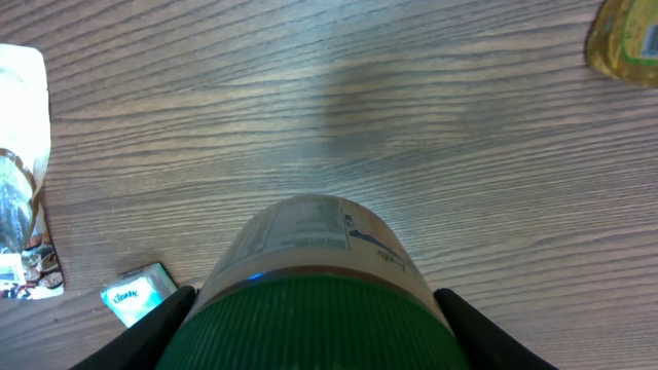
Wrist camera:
Operator: Please report the distance between the lens and the point at (451, 39). Use millimetres.
Robot: Approx. 219 mm
Operator: the depth at the point at (251, 241) in millimetres?
Robot: Approx. 87 mm
Operator: Determine the distance from the point at (176, 41) to the point at (363, 332). Use millimetres.
Robot: Approx. 241 mm
Operator: Would the point at (176, 41) be farther from the viewpoint than the point at (33, 244)?
Robot: No
